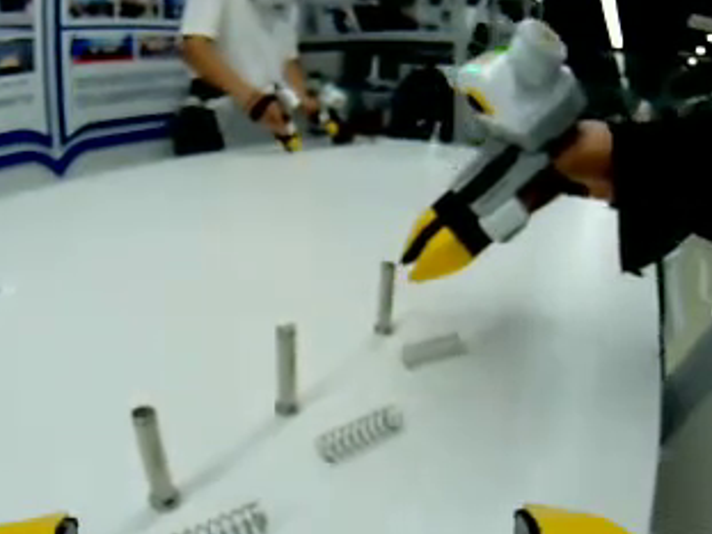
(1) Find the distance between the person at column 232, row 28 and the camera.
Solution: around 136.3 centimetres
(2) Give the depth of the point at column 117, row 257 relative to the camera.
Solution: around 52.8 centimetres
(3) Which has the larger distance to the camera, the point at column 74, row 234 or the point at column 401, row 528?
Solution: the point at column 74, row 234
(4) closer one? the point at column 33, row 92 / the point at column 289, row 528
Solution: the point at column 289, row 528
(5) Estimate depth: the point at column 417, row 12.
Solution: around 256.4 centimetres
